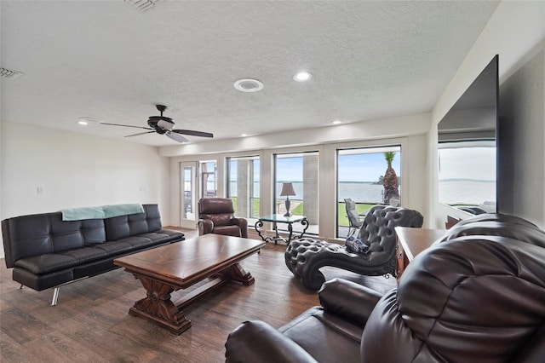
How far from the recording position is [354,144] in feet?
14.8

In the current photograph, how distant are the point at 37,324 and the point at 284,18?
132 inches

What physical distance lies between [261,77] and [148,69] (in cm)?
113

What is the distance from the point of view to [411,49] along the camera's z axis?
1.90 meters

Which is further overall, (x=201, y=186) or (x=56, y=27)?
(x=201, y=186)

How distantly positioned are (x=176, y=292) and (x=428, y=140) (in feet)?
14.2

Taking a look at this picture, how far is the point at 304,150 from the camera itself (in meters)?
5.19

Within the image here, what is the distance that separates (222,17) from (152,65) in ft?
3.37

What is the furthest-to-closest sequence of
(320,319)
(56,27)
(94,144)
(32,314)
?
(94,144) → (32,314) → (56,27) → (320,319)

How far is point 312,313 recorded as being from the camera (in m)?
1.44

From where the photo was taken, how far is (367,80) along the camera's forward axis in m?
2.47

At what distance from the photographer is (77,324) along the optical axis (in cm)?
209

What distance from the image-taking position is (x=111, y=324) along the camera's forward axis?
2.09 meters

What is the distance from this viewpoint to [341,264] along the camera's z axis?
9.04ft

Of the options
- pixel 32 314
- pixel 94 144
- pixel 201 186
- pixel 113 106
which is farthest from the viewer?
pixel 201 186

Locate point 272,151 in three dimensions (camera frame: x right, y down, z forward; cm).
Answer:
(-1, -74, 553)

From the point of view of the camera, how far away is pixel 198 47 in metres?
1.87

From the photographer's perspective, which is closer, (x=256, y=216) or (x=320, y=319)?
(x=320, y=319)

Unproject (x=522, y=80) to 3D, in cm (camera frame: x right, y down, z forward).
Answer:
(131, -53, 118)

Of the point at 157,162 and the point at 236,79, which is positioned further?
the point at 157,162

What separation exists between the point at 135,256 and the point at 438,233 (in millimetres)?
3059

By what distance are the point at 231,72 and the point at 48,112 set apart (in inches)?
132

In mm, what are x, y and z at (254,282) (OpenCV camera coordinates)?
(-245, 1349, 3014)
